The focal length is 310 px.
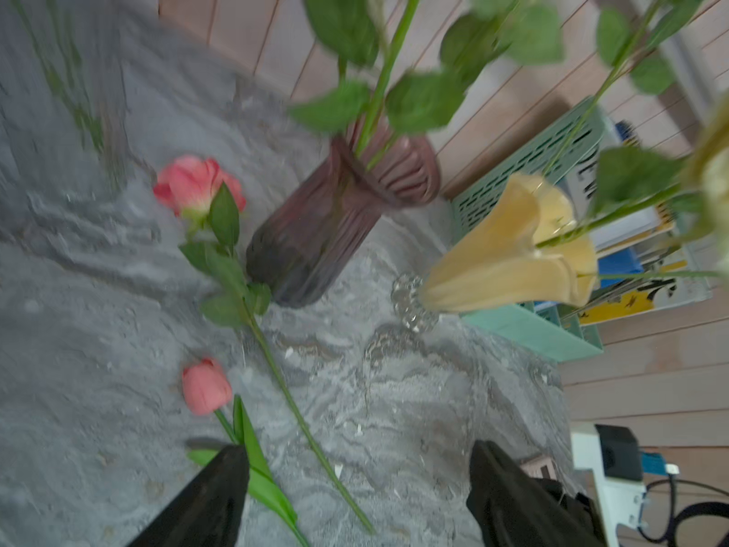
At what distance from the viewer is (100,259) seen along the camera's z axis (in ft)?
0.905

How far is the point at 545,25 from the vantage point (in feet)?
0.632

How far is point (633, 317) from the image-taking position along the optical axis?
626 mm

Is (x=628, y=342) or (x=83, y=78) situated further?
(x=628, y=342)

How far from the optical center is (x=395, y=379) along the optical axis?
40.9 cm

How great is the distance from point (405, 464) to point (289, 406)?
0.164 m

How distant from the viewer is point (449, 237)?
0.609 metres

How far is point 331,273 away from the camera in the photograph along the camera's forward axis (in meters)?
0.312

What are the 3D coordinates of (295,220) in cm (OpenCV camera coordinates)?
(-6.3, -4.4, 27.6)

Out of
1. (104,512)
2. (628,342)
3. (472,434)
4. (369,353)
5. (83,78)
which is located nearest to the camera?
(83,78)

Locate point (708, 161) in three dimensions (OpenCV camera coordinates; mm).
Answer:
(120, -37, 110)

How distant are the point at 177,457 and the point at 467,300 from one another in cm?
32.9

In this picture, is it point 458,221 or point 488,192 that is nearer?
point 488,192

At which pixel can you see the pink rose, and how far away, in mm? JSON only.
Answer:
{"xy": [222, 270], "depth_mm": 287}

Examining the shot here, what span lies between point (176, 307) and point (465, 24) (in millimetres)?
323

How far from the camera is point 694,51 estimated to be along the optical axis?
0.443 metres

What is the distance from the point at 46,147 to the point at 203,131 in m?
0.185

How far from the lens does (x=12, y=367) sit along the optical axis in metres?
0.220
